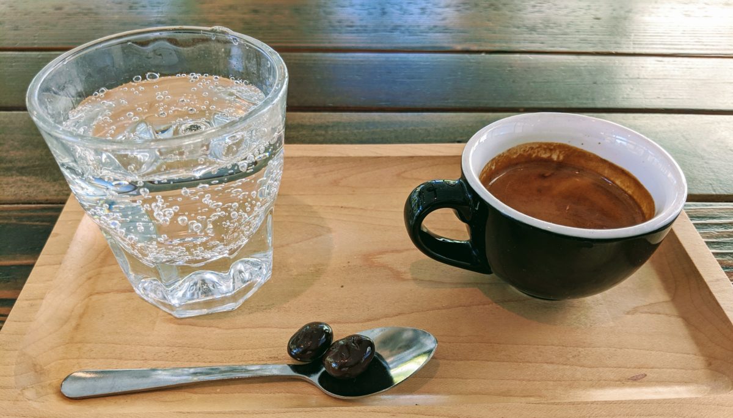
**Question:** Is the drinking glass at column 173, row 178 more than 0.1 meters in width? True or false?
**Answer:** false

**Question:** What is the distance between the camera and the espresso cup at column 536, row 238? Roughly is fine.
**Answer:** 0.27 meters

